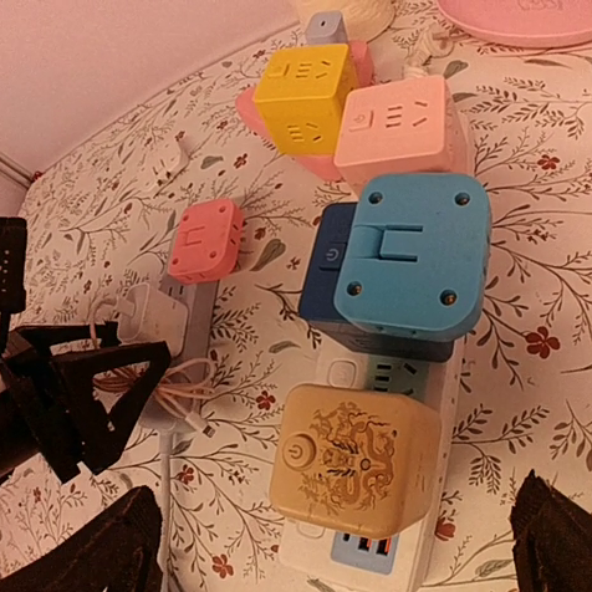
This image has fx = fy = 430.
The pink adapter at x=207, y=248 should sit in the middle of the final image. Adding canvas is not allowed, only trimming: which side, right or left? Right
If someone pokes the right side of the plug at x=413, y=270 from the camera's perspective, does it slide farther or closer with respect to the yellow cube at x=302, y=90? Closer
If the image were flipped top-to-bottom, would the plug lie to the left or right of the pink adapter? Right
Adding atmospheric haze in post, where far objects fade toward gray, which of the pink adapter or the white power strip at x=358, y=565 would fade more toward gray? The pink adapter
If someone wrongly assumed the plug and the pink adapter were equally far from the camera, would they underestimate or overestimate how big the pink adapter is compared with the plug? Underestimate
